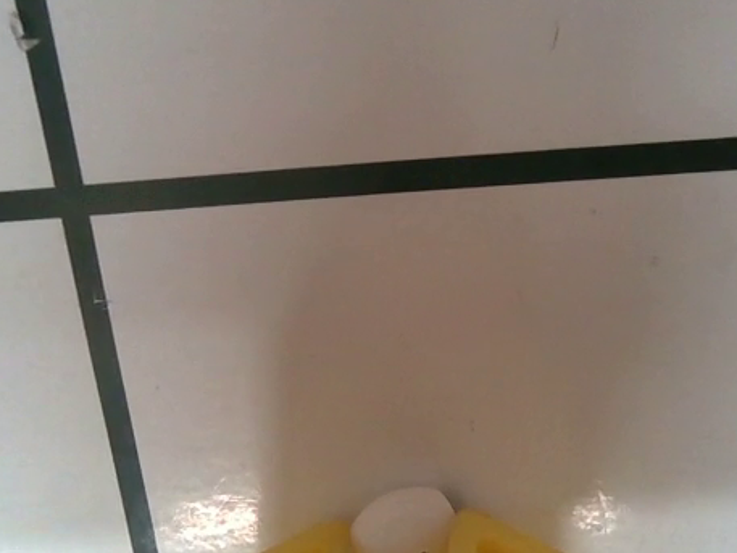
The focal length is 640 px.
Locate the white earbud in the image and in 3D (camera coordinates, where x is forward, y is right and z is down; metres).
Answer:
(397, 532), at (0.087, 0.004, 0.036)

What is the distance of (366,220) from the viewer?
83mm

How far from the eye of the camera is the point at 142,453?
0.093 meters

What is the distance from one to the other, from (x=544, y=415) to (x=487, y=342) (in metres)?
0.013

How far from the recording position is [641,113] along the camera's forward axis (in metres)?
0.078

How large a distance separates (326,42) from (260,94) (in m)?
0.010

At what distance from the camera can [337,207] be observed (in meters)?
0.083

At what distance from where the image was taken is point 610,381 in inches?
3.35

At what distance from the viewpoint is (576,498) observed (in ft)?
0.293

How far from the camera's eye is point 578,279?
0.083 meters

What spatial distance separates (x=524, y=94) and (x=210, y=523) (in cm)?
7.5

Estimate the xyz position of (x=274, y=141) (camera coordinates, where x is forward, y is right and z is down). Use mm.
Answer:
(82, -12, -17)

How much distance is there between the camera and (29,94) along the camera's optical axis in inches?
3.26

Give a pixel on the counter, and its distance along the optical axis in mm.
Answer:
(516, 331), 85 mm

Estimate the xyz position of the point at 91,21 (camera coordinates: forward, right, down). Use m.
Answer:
(0.080, -0.034, -0.031)
